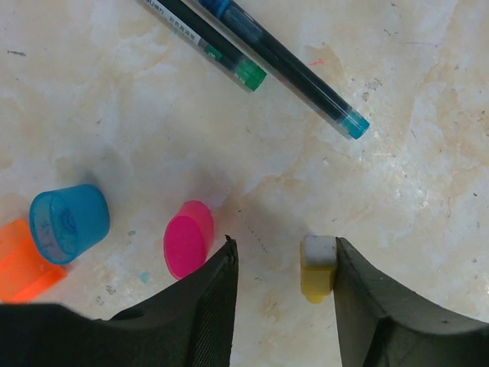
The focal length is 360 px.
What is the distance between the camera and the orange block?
141 mm
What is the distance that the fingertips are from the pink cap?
41 mm
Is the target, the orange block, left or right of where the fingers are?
left
